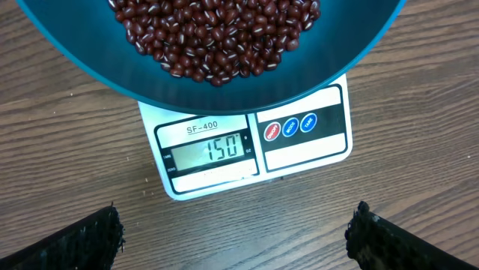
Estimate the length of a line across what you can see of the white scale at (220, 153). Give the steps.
Real size ≈ 15.2 cm
Edge pixels: (152, 152), (350, 125)
Size in the image = sqrt((350 - 152)^2 + (152 - 125)^2) = 200 px
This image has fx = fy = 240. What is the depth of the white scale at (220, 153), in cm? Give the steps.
Distance from the camera = focal length * real size / size in the image = 240 * 15.2 / 200 = 18.2 cm
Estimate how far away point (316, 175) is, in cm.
21.1
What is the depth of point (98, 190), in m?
0.197
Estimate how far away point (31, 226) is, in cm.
19.5
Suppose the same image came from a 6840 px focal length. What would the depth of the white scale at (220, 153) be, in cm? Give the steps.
Distance from the camera = focal length * real size / size in the image = 6840 * 15.2 / 200 = 519.8 cm
